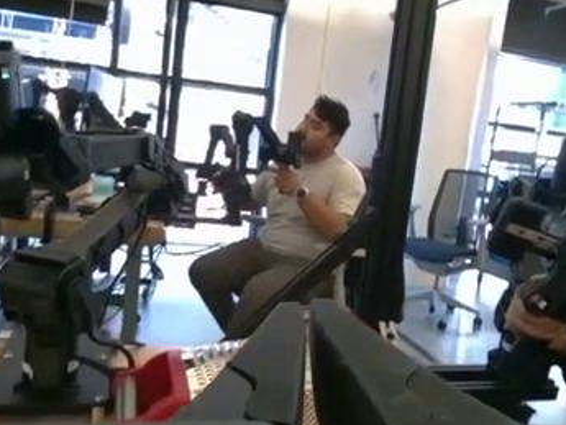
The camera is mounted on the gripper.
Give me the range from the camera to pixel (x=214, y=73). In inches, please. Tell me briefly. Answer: Its depth is about 161.5 in.
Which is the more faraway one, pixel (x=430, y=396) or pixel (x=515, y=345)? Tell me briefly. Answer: Pixel (x=515, y=345) is further.
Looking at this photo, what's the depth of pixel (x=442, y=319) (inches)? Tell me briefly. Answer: The depth is 144.3 in.
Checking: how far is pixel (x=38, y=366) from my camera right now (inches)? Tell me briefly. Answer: Roughly 20.7 in from the viewpoint.
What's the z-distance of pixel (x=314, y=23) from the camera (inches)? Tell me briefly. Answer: Somewhere near 161.5 in.
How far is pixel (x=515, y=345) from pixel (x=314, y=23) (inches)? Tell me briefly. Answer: 147.8 in
